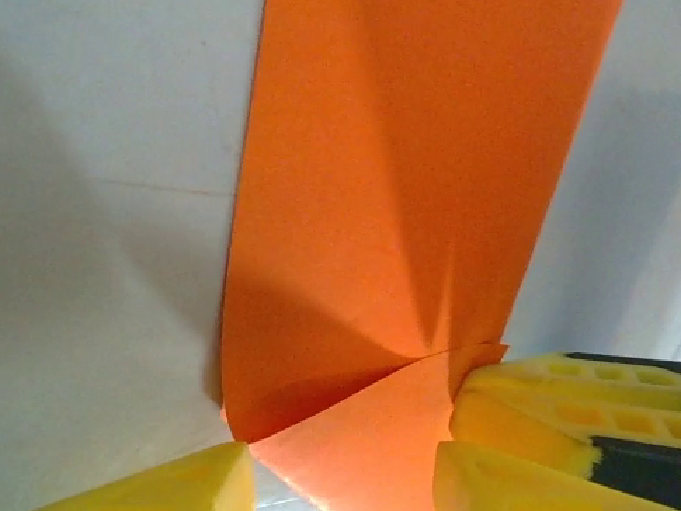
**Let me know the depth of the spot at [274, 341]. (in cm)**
The spot at [274, 341] appears at a camera distance of 9.8cm.

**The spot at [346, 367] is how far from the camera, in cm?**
The spot at [346, 367] has a depth from the camera of 11.5cm.

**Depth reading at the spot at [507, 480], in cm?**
The distance from the camera to the spot at [507, 480] is 7.4cm.

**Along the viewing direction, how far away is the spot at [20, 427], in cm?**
The range from the camera to the spot at [20, 427] is 7.1cm.

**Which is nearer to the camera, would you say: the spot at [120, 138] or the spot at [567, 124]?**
Of the spot at [120, 138] and the spot at [567, 124], the lower depth value goes to the spot at [120, 138].

